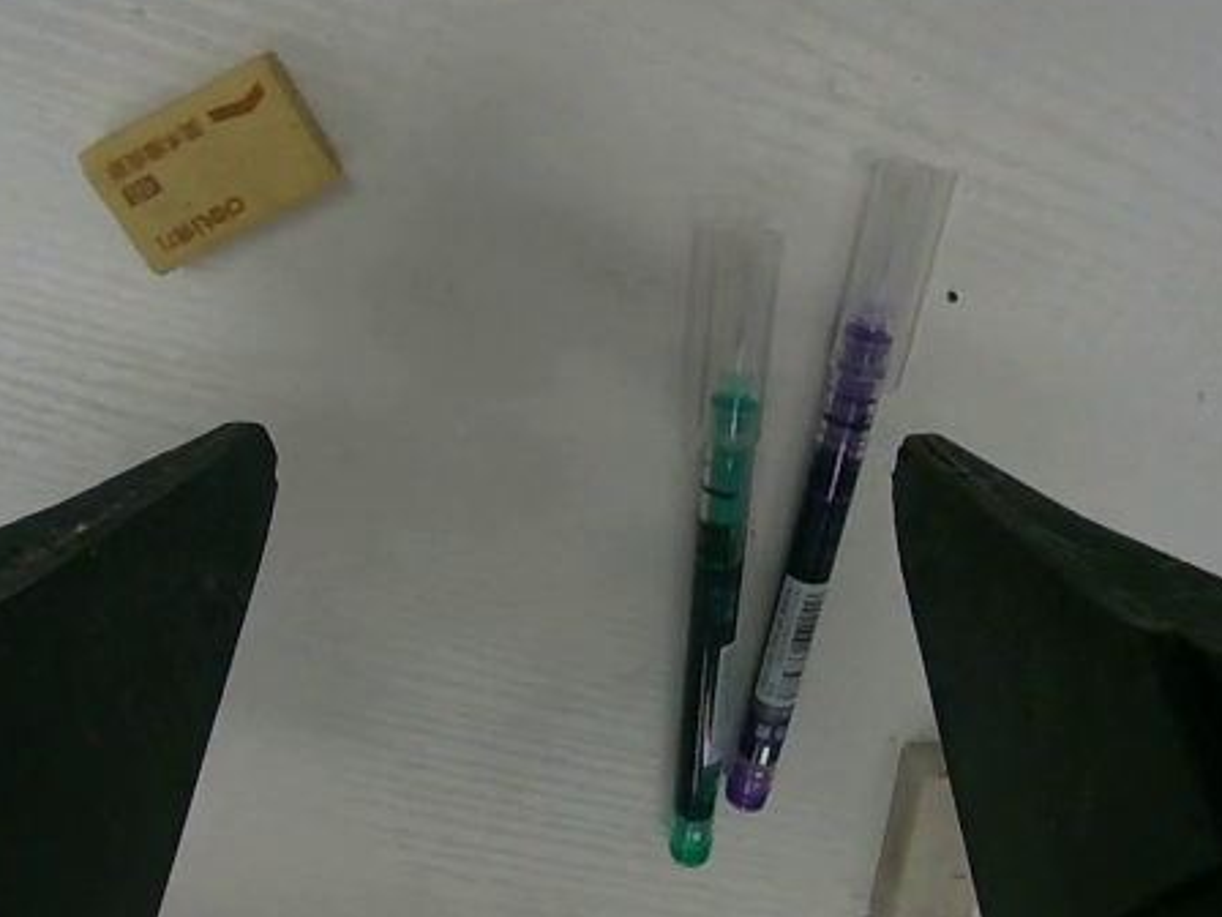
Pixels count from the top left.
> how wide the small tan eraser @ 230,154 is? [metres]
Just about 0.021 metres.
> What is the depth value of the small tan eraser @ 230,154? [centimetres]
The depth is 15.8 centimetres.
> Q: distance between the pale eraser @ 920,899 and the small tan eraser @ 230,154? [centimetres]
About 21.5 centimetres.
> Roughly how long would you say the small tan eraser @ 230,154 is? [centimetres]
Around 3.2 centimetres, longest side.
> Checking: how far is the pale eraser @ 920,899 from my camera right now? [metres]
Roughly 0.239 metres.
